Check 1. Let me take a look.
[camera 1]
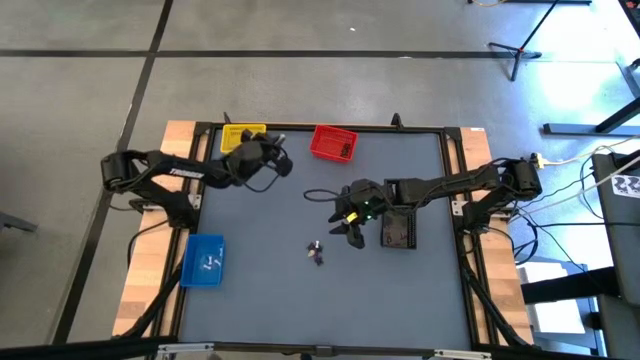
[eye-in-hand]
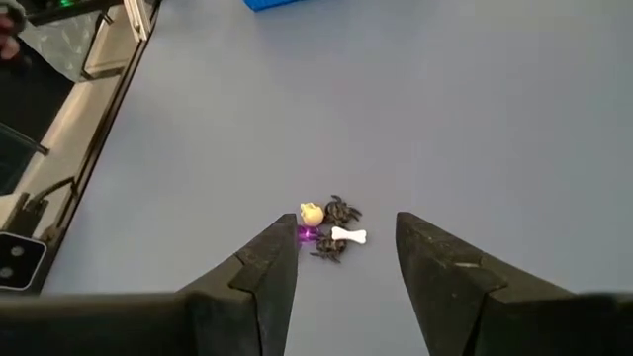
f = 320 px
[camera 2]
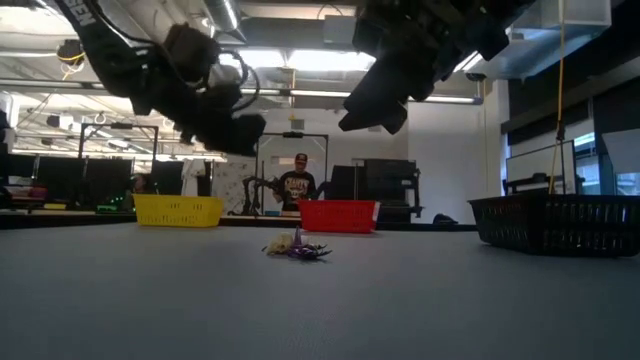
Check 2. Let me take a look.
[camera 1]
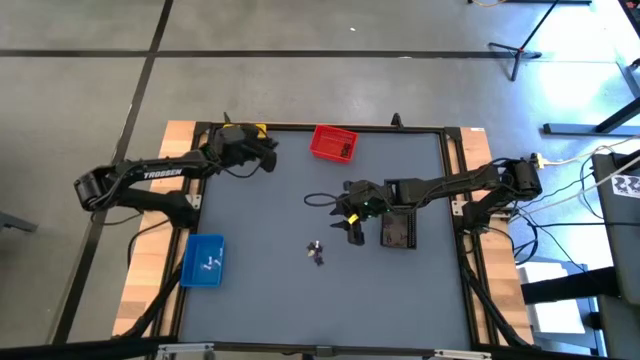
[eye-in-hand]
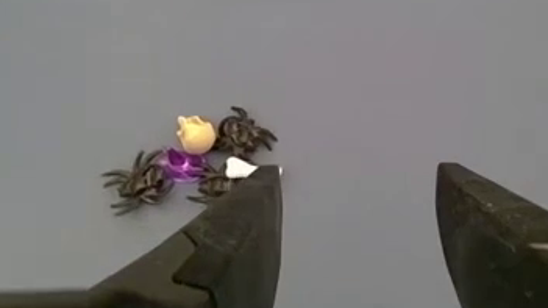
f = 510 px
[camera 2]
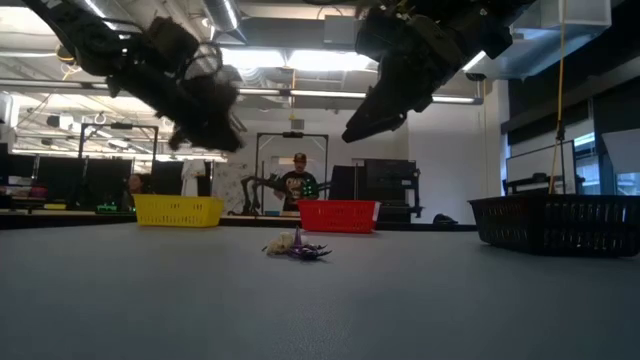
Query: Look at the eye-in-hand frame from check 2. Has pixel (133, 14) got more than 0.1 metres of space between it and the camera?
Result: Yes
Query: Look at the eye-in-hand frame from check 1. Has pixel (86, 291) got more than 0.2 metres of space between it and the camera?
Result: Yes
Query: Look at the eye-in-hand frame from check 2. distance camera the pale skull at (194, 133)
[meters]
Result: Around 0.235 metres.
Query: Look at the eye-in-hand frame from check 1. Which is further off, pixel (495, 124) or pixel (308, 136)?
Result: Pixel (308, 136), by depth.
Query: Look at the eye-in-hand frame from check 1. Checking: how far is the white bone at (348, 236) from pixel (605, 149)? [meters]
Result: About 0.185 metres apart.
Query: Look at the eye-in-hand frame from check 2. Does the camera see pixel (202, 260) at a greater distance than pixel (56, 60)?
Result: No
